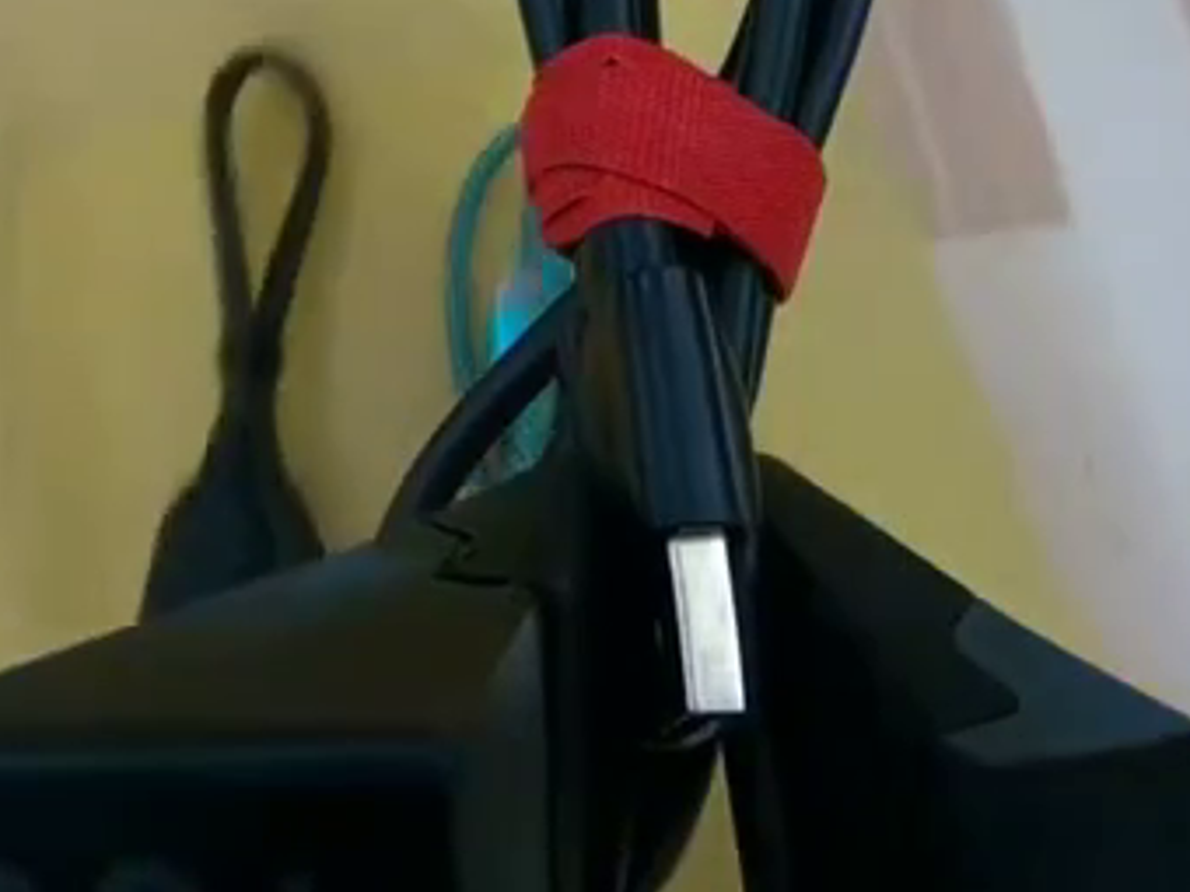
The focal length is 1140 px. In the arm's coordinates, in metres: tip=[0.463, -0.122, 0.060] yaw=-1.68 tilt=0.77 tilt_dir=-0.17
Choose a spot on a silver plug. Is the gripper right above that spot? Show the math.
Silver plug: pixel (701, 627)
Going straight down, the gripper lands at: (658, 512)
Error right in the image: about 0.000 m
Error up in the image: about -0.014 m
Image right, in the arm's axes = (cos(yaw), sin(yaw)) = (cos(-1.68), sin(-1.68)) = (-0.109, -0.994)
Image up, in the arm's axes = (-sin(yaw), cos(yaw)) = (0.994, -0.109)
Move = error right * image right + error up * image up = 0.000 * (-0.109, -0.994) + (-0.014) * (0.994, -0.109) = (-0.014, 0.002) m
Target = tip + move = (0.463, -0.122) + (-0.014, 0.002) = (0.449, -0.120) m
Length of the move = sqrt((-0.014)^2 + 0.002^2) = 0.014 m
Lined up (within 0.02 m)? 0.014 < 0.02, so yes
